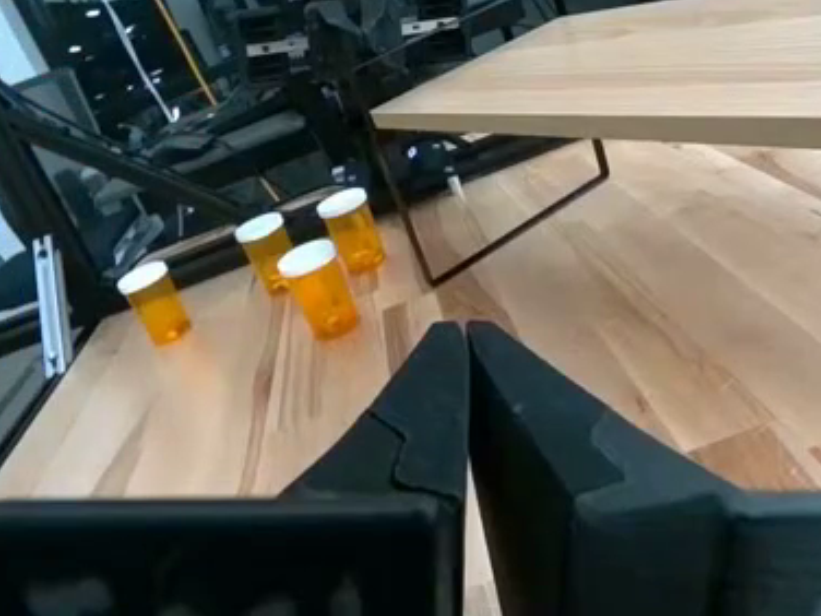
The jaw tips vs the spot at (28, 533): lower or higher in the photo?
higher

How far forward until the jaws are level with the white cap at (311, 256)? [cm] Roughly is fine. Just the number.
39

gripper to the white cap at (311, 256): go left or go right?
left

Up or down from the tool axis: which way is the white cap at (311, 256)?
down

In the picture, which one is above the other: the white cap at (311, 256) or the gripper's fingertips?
the white cap at (311, 256)

